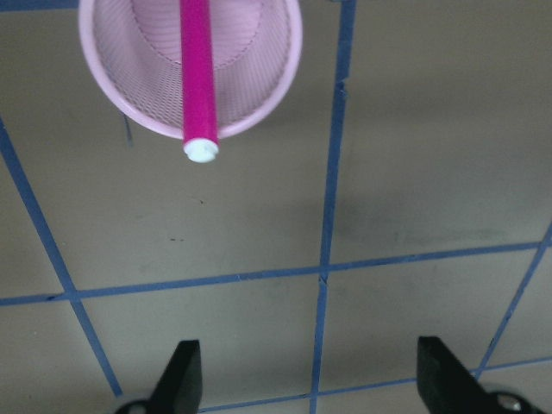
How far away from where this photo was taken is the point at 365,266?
40.5 centimetres

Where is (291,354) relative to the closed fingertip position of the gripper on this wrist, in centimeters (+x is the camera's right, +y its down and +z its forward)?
(0.5, 11.7, 31.7)

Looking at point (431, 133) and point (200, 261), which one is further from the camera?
point (200, 261)

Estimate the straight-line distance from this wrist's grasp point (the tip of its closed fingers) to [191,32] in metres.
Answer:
0.152

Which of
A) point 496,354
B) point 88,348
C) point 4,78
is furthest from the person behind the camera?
point 496,354

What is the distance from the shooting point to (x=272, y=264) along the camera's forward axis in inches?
15.17

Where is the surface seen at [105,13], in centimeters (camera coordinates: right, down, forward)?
(-7.1, -8.0, 16.5)

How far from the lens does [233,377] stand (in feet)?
1.606

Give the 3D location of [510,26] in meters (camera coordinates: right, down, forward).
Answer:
(0.163, -0.127, 0.279)

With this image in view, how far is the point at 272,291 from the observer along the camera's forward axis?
0.408 metres

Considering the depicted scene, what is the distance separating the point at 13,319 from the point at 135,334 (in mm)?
113

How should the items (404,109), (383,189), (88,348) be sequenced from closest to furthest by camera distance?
(404,109)
(383,189)
(88,348)

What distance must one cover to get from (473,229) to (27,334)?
45.2 cm

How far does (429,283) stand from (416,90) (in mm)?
226

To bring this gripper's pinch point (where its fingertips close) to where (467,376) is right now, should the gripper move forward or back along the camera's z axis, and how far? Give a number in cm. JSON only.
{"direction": "back", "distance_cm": 4.3}

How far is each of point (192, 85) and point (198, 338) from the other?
32.9cm

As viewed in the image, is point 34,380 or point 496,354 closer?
point 34,380

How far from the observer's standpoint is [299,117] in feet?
0.981

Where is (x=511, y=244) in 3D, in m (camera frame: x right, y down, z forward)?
(0.243, 0.039, 0.417)

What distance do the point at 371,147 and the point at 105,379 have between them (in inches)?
15.33

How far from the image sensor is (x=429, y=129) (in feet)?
1.053

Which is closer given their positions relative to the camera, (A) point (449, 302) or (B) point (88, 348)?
(B) point (88, 348)

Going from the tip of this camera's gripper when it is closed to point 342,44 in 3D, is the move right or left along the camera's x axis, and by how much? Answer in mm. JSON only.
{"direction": "right", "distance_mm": 32}

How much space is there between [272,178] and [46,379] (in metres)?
0.348

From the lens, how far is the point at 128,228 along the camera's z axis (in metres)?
0.337

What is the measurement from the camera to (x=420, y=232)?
0.388 metres

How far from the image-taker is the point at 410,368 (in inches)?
21.08
